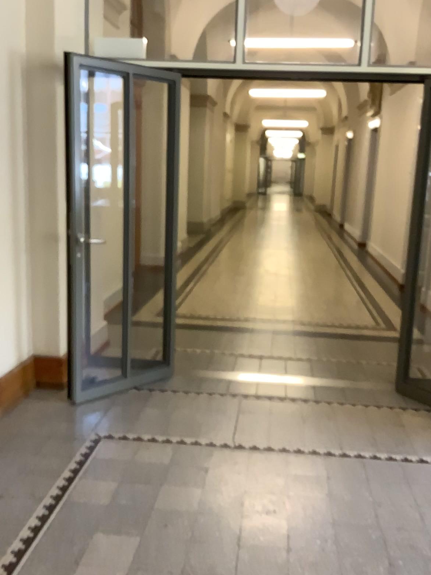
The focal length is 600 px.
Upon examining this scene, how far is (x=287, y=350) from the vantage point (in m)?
4.96

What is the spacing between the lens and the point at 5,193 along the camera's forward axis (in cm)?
357

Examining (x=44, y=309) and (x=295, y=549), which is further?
(x=44, y=309)

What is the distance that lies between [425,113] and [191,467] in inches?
102

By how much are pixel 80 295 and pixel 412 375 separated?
242cm

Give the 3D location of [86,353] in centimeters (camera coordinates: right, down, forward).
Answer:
(-86, 44, 400)

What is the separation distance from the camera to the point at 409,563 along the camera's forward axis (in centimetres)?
237

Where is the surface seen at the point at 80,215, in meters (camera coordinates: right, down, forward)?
(-0.79, -0.42, 3.50)

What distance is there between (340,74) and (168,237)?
162 centimetres

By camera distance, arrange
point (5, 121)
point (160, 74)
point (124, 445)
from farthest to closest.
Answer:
point (160, 74)
point (5, 121)
point (124, 445)

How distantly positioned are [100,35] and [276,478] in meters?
3.35

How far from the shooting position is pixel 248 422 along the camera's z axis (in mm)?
3598

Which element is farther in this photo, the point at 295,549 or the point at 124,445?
the point at 124,445

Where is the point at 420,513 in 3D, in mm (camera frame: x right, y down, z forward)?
(927, 1024, 2721)

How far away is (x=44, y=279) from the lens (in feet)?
12.9

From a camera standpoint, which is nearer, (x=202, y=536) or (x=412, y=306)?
(x=202, y=536)

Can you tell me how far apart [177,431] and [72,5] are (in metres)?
2.71

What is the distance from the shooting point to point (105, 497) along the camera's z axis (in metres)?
2.78

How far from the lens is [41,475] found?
296 cm

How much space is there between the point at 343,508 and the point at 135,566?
980 millimetres

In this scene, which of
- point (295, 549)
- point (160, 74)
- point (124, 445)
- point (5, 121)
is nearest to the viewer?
point (295, 549)

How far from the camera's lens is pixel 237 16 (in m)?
3.97

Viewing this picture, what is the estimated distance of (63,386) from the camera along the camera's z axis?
12.9ft
